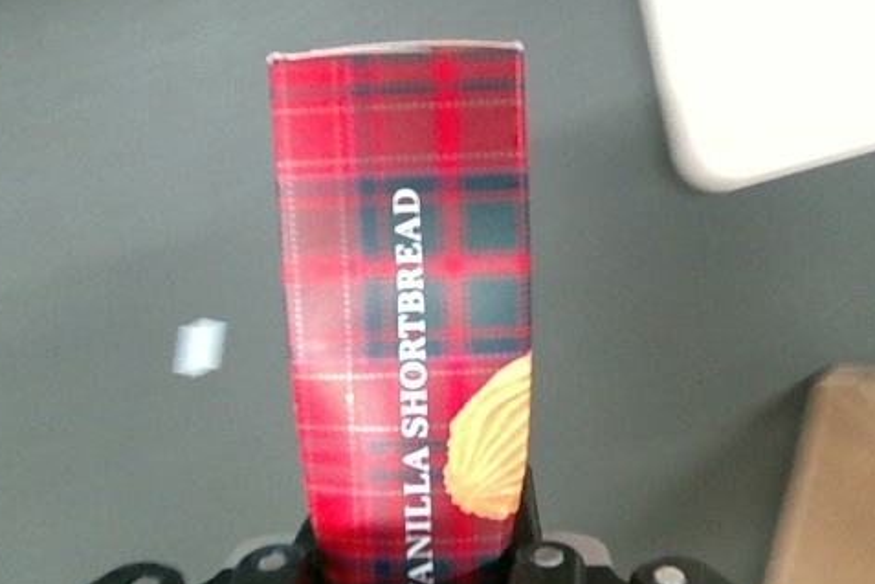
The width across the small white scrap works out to thirty-three millimetres.
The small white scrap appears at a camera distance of four hundred ninety-six millimetres.
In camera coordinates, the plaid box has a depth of one hundred fourteen millimetres.
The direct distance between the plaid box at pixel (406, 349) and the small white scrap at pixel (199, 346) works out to four hundred twenty-six millimetres.
